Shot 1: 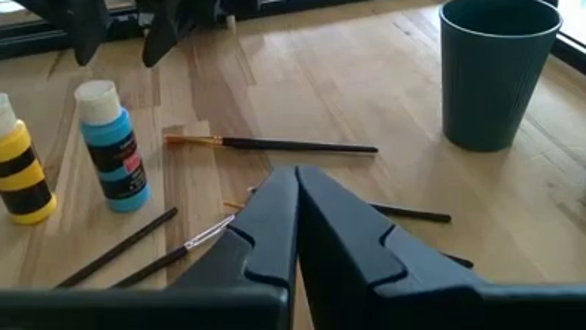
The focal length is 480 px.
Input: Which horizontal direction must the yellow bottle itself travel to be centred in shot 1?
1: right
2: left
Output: 1: right
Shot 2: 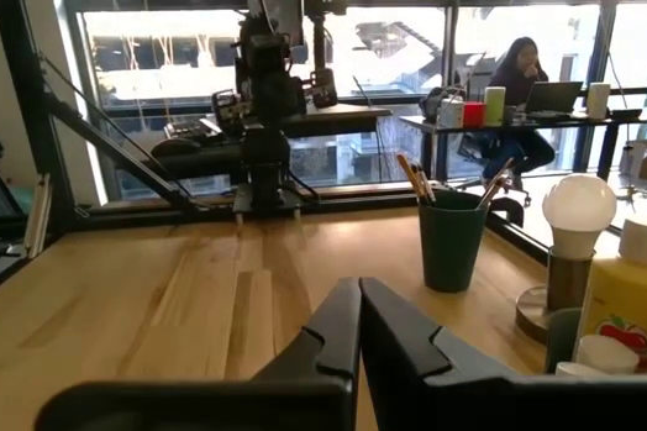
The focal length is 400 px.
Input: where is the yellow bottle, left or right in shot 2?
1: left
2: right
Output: 2: right
